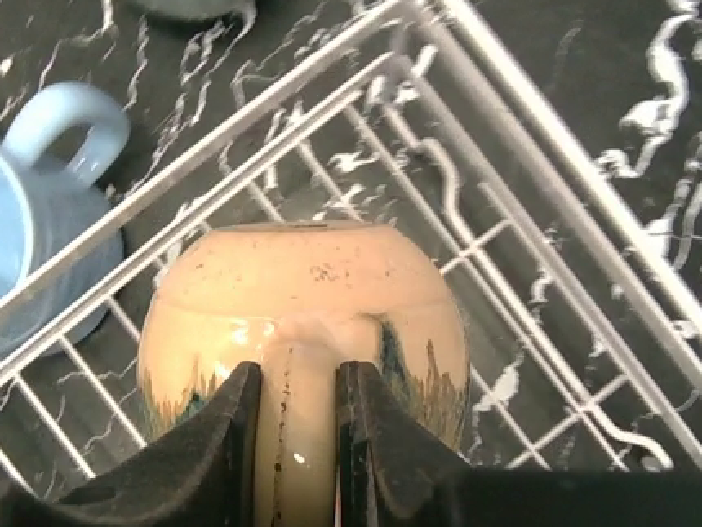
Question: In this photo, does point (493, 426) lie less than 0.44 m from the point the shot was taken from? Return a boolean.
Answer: True

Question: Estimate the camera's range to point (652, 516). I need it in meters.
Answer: Around 0.033 m.

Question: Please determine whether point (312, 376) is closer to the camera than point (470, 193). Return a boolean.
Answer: True

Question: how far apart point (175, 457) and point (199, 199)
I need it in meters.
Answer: Around 0.249 m.

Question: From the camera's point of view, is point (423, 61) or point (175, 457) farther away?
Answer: Point (423, 61).

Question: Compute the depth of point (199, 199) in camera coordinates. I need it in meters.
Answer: Around 0.322 m.

